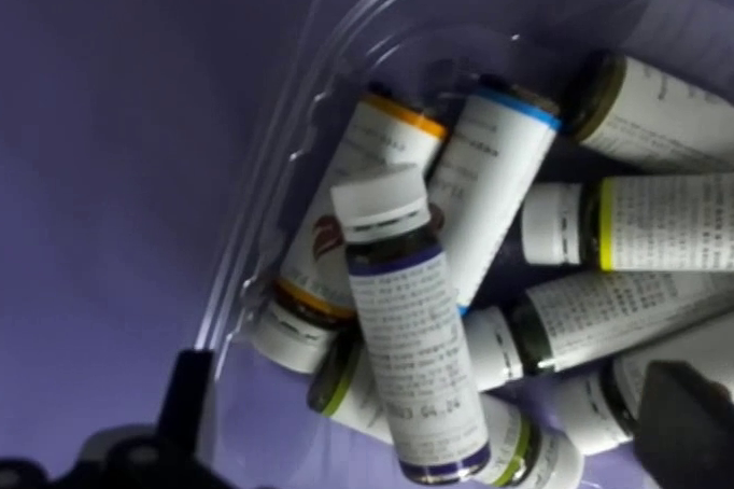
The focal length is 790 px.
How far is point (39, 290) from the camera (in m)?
0.232
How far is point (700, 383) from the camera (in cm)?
14.2
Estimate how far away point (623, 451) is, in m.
0.237
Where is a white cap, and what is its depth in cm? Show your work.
Position in the image: (292, 340)
Endpoints: (257, 322), (323, 356)
Span in the image = sqrt((323 - 257)^2 + (356 - 322)^2) = 74 px
Actual span: about 2.0 cm
Distance from the camera = focal length * actual span / span in the image = 790 * 2.0 / 74 = 21.4 cm
